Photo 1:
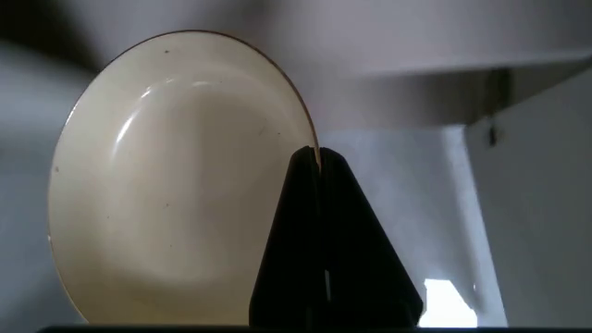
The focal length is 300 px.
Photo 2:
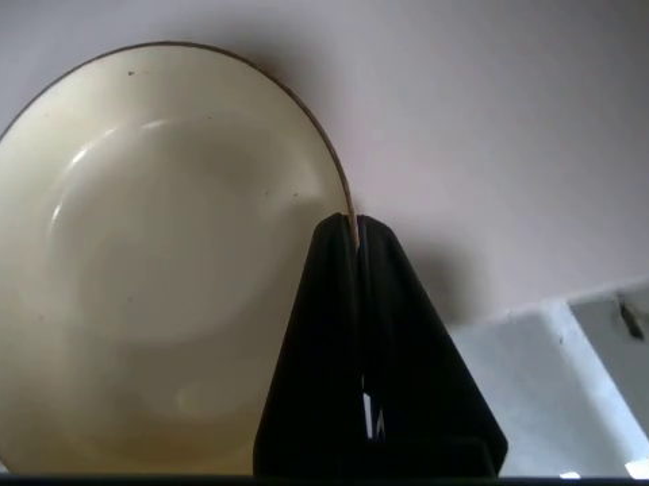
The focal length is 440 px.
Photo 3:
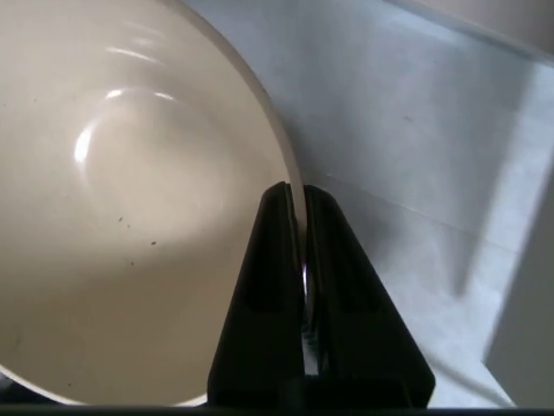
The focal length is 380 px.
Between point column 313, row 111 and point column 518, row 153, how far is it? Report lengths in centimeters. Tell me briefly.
Around 32.5 centimetres, point to point.
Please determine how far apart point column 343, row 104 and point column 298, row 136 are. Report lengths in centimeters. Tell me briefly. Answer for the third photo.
Somewhere around 8.7 centimetres.
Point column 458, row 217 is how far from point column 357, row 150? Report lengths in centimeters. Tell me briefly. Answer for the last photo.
I get 19.6 centimetres.
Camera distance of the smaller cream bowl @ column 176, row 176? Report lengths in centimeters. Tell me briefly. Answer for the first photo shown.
Around 17.5 centimetres.
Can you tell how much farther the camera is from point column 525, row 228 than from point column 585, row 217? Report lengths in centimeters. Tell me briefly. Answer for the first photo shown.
That's about 10.4 centimetres.
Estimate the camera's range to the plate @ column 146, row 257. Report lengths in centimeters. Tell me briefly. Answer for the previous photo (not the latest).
About 17.1 centimetres.
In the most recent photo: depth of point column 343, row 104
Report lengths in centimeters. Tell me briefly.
I'd estimate 59.6 centimetres.
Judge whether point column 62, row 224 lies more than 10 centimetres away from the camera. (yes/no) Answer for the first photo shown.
Yes.
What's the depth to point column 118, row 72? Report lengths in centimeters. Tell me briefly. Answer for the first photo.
15.8 centimetres, roughly.
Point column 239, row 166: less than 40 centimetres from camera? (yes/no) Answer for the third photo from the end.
Yes.
